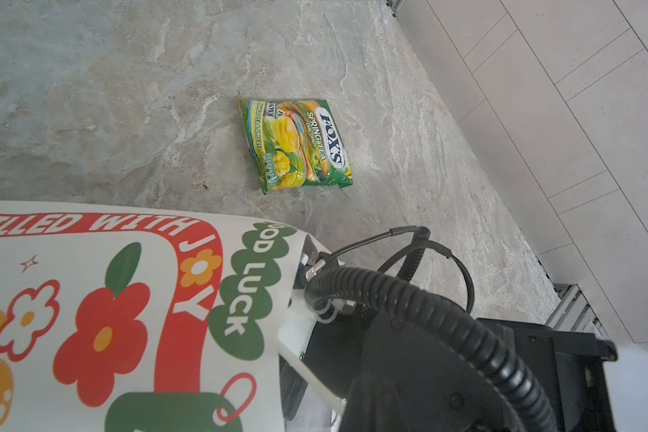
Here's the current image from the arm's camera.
Camera stays still; the paper bag at pixel column 59, row 321 moves. Right or left to be horizontally centred?

right

To bring the green-yellow pouch at pixel column 294, row 146 to the paper bag at pixel column 59, row 321, is the motion to the right or to the left in the image?

left

Toward the paper bag at pixel column 59, row 321 in the image: is the green-yellow pouch at pixel column 294, row 146 moved up or down?

down

Is the green-yellow pouch at pixel column 294, row 146 narrow enough to fit in the gripper, which opens to 10 in? Return a boolean.

True

Relative to the camera, is the paper bag at pixel column 59, row 321 closer or farther than the green-yellow pouch at pixel column 294, row 146?

closer

